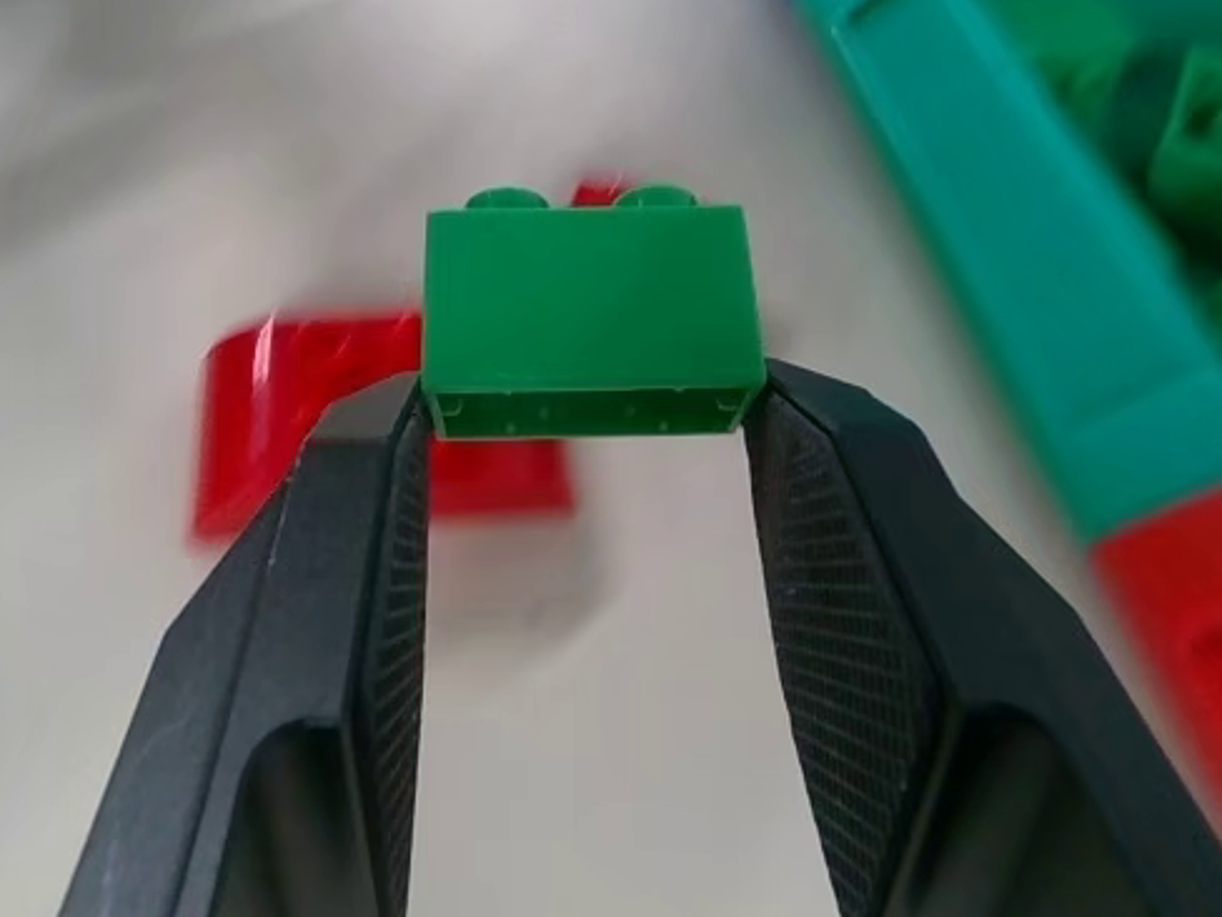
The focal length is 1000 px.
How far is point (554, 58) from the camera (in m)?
0.231
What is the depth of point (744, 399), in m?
0.095
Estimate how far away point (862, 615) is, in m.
0.068
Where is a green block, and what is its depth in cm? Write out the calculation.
Pixel: (569, 319)
Edge pixels: (427, 316), (755, 307)
Apparent span = sqrt((755 - 427)^2 + (316 - 307)^2) = 328 px
Physical span ≈ 3.1 cm
Distance = focal length * physical span / apparent span = 1000 * 3.1 / 328 = 9.5 cm
